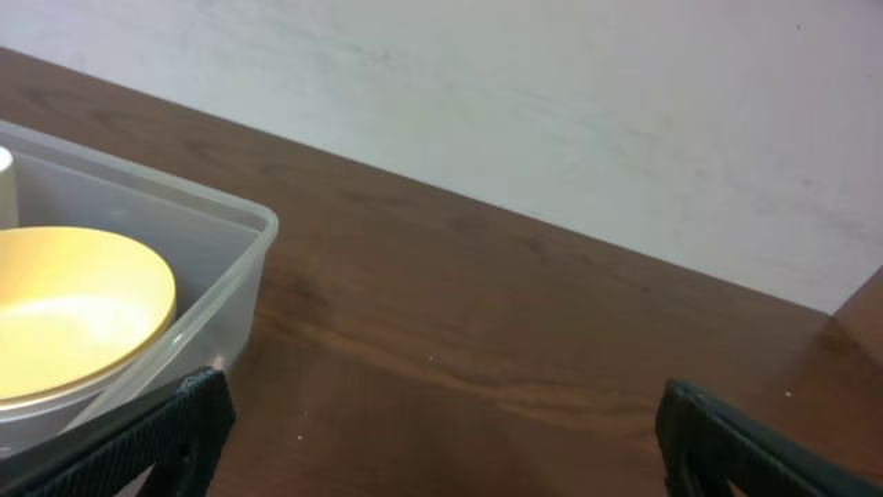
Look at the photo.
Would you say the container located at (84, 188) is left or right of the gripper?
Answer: left
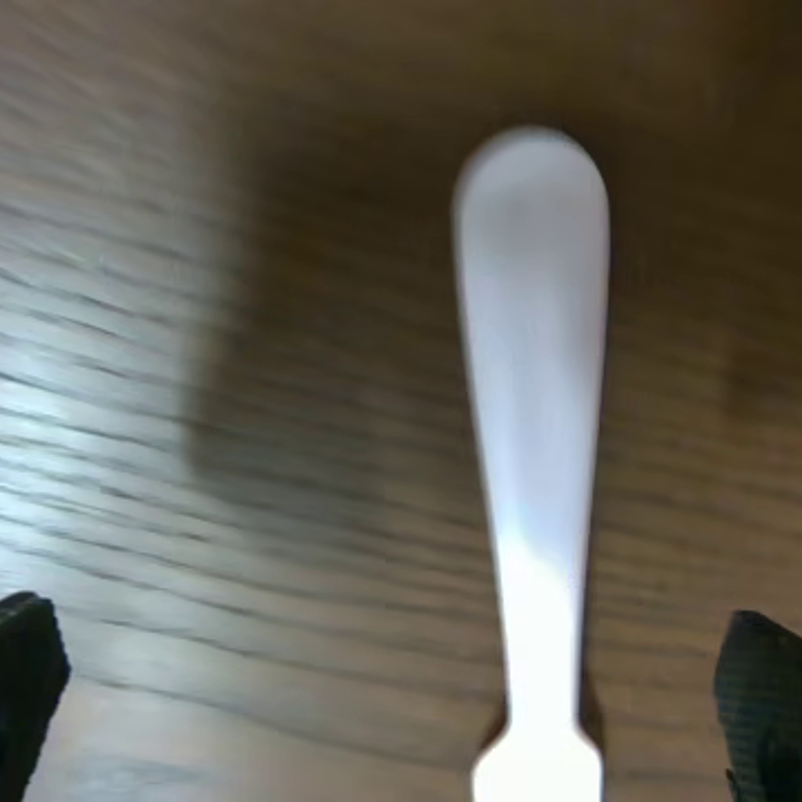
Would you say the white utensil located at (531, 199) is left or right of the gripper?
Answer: right
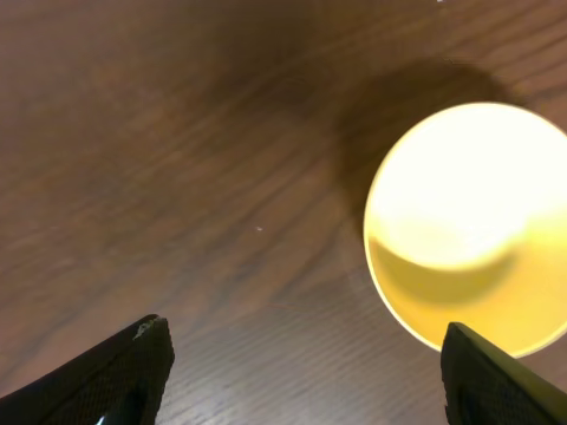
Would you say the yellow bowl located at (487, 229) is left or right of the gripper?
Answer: right
